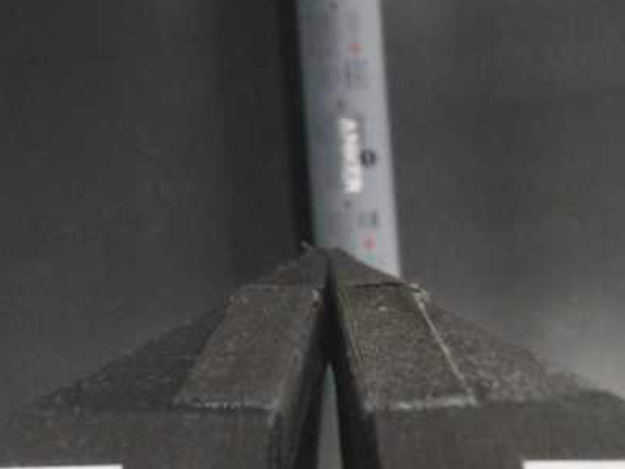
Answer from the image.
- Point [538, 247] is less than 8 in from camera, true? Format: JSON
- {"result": false}
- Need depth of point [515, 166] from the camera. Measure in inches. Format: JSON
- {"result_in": 11.1}
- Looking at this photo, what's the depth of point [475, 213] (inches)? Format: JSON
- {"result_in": 11.1}
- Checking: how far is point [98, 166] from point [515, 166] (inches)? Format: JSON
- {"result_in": 4.6}
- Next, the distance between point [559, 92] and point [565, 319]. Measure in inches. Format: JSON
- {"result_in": 2.5}
